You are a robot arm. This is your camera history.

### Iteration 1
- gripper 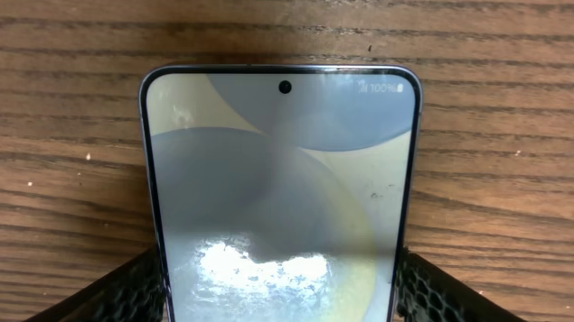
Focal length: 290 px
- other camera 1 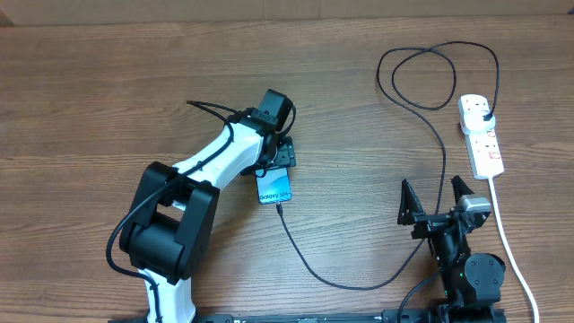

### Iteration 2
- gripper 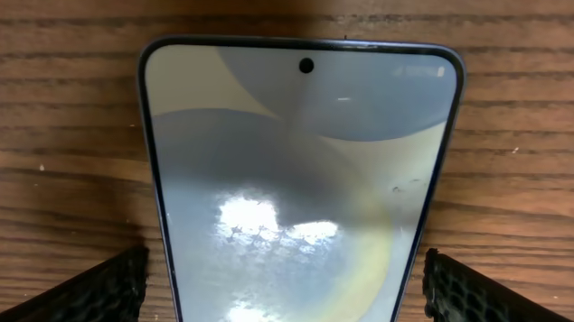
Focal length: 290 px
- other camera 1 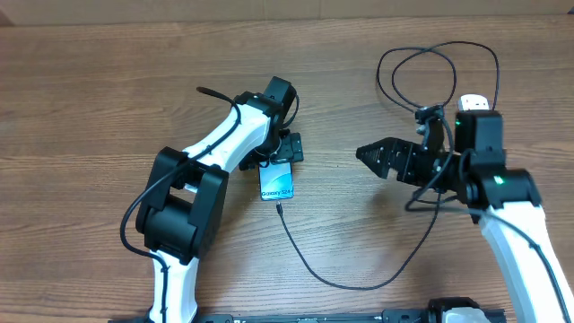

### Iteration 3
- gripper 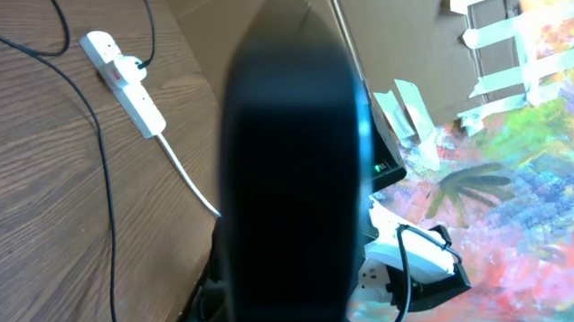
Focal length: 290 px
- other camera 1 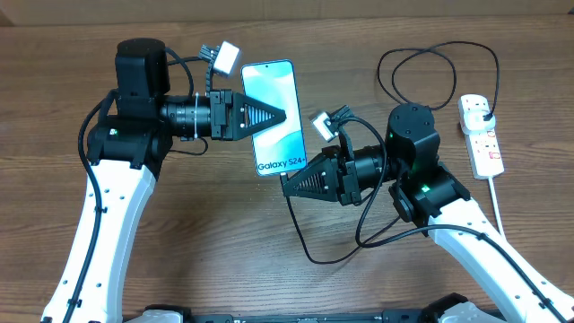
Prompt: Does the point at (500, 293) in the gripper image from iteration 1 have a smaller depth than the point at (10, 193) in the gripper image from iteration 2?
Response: No

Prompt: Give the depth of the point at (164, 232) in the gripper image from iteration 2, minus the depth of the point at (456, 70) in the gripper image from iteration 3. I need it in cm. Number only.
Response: -75.2

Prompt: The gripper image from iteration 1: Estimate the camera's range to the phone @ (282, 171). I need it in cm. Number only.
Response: 8.8

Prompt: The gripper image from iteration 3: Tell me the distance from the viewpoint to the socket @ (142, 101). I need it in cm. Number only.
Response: 57.2

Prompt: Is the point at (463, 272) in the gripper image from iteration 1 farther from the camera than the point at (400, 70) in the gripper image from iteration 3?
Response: No

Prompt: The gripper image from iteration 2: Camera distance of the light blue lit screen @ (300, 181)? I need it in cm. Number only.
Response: 8.5

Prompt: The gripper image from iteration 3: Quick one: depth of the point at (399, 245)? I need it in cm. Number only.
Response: 34.4

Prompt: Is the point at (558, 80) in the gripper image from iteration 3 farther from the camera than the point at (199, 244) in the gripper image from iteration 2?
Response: Yes

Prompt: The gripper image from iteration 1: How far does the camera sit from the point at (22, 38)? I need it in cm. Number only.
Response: 7.6

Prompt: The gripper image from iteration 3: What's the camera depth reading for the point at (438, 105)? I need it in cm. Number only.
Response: 89.4

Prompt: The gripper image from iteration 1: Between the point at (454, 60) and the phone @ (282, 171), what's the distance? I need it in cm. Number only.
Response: 6.1

